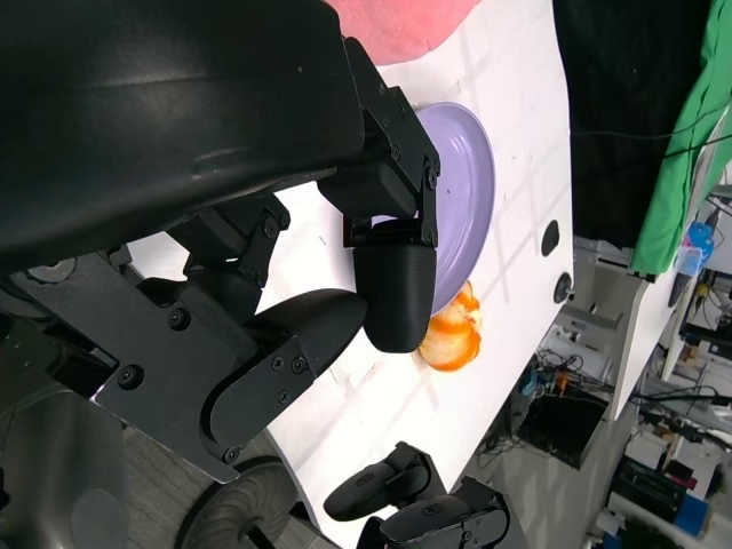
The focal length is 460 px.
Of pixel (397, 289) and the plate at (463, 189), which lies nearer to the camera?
pixel (397, 289)

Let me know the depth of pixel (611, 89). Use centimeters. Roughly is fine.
81

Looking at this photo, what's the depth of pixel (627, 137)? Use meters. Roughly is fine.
0.84

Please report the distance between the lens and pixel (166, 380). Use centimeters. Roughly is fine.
8

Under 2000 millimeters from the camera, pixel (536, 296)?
Yes.

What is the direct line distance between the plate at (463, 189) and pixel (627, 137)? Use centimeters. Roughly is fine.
58

